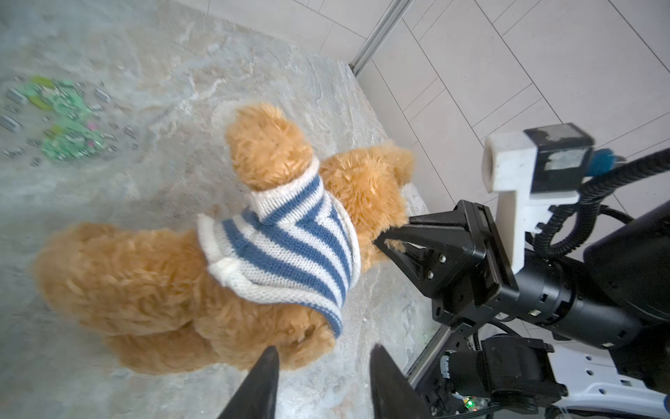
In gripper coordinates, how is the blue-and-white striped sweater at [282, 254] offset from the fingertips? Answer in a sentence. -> To land the fingertips on the blue-and-white striped sweater, translate the gripper 2.2 centimeters left, 1.3 centimeters up and 5.0 centimeters forward.
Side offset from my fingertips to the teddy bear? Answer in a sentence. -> Lining my fingers up with the teddy bear takes a sideways move of 6.9 centimeters left.
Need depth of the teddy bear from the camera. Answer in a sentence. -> The distance between the lens and the teddy bear is 13.4 centimeters.
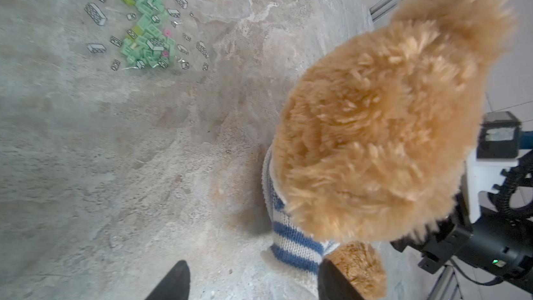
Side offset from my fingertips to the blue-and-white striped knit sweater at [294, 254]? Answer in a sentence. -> Lining my fingers up with the blue-and-white striped knit sweater takes a sideways move of 3.6 centimeters right.
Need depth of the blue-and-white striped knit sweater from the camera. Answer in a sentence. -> The distance between the lens and the blue-and-white striped knit sweater is 17.8 centimeters.
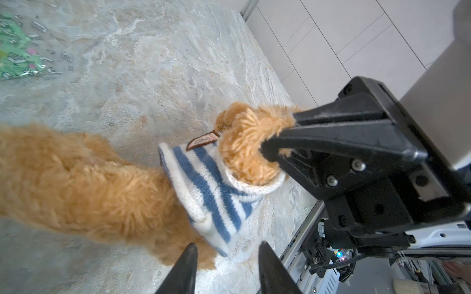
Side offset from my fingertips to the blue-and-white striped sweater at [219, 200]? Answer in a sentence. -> Lining my fingers up with the blue-and-white striped sweater takes a sideways move of 0.4 centimeters left.
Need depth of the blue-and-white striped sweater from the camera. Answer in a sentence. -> The distance between the lens and the blue-and-white striped sweater is 10.9 centimeters.
